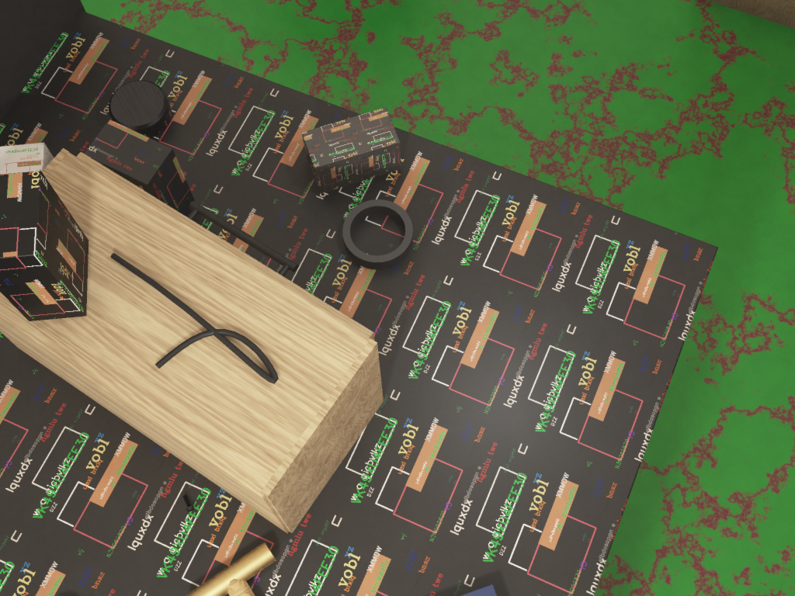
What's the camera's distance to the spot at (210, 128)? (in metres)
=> 1.47
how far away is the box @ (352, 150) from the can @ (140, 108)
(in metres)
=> 0.33
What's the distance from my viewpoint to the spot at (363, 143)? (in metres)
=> 1.36
